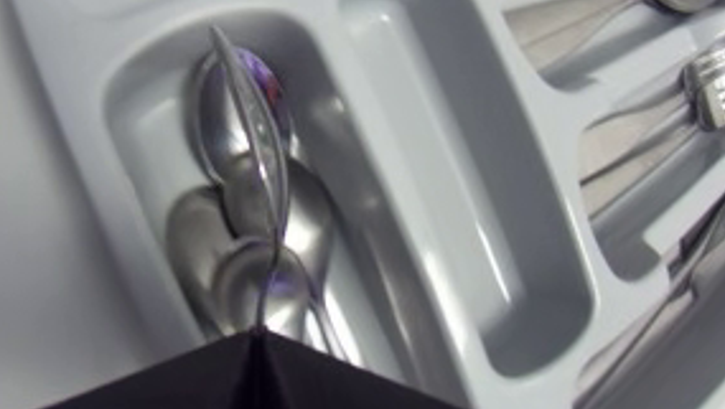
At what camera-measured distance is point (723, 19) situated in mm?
234

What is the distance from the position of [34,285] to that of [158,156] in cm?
5.3

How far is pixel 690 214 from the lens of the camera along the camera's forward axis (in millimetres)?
228

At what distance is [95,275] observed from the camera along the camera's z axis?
0.502 feet

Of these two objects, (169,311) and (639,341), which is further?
(639,341)

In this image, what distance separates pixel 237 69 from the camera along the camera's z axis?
0.150m

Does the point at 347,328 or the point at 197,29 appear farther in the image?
the point at 347,328

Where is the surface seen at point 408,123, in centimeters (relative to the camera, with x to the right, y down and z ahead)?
(1.5, -2.6, 18.5)

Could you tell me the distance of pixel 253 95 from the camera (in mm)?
157

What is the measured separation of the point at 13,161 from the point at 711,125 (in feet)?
1.051

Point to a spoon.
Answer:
(235, 146)

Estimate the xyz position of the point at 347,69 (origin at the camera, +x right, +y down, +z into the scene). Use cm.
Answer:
(-0.3, -3.5, 14.7)

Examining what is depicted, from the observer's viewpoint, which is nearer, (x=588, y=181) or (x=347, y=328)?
(x=347, y=328)

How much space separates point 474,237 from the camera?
0.192m

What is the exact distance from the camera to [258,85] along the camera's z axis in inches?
6.26

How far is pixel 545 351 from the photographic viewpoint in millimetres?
169

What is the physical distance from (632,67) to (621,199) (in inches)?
2.20

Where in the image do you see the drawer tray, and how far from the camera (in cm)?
(39,19), 12.3 cm

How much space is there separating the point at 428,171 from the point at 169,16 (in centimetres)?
9.5
